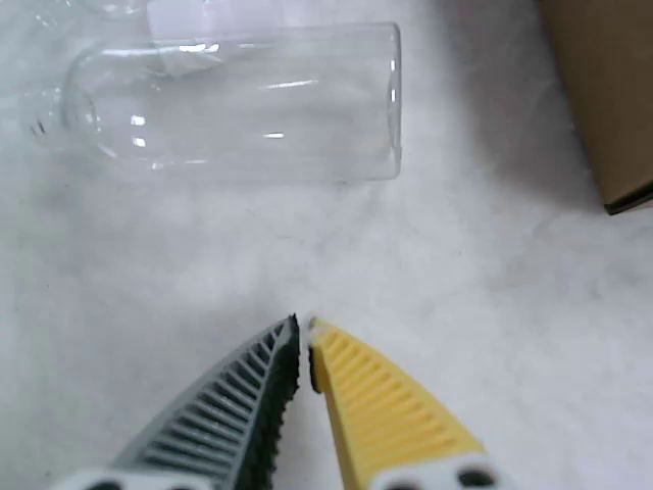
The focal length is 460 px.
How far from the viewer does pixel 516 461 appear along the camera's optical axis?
0.158m

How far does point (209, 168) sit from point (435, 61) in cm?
9.8

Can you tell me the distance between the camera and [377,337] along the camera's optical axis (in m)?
0.167

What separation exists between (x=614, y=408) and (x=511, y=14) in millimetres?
150

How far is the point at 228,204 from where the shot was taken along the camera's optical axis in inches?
7.04

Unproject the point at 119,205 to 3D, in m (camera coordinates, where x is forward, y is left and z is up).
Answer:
(0.182, 0.082, 0.016)

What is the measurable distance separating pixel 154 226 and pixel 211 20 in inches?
3.26

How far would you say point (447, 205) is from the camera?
0.173 metres

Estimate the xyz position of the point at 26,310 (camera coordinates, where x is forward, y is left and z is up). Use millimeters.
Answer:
(177, 115, -25)

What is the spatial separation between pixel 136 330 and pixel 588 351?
6.45 inches

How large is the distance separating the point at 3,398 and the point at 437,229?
173 millimetres

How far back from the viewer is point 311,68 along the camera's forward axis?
181mm

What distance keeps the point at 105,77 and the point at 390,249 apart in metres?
0.134

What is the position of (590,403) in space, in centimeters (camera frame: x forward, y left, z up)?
(15.9, -9.1, -5.4)

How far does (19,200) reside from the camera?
18.4 centimetres

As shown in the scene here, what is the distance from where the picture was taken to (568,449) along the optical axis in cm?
15.7

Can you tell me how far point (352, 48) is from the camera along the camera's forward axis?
18.2 cm

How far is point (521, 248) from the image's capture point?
0.554ft
